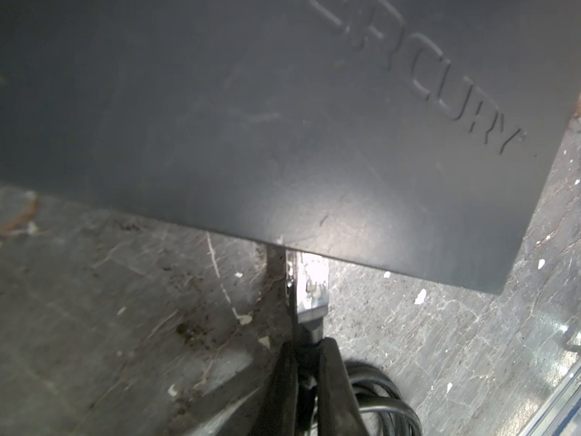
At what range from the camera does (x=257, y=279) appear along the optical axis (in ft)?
0.28

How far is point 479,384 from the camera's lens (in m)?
0.16

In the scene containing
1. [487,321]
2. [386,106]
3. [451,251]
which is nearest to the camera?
[386,106]

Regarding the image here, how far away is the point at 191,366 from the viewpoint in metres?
0.09

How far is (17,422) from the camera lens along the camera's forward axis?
71 mm

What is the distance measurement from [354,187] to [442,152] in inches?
1.27

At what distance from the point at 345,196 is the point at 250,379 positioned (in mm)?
71

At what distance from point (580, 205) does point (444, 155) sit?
0.18 metres

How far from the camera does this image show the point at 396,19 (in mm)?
58

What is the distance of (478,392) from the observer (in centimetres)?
16.6

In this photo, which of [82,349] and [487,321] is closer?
[82,349]

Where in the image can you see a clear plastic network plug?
(310,284)

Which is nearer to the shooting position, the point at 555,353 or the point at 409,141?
the point at 409,141

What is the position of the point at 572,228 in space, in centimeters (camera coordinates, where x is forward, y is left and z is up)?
(16.9, -19.8, -0.7)

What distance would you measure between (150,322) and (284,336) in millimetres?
44

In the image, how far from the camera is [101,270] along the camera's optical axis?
7.0 cm

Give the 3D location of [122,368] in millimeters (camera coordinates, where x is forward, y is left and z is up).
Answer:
(77, 47, -39)

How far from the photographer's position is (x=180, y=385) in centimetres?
8.5
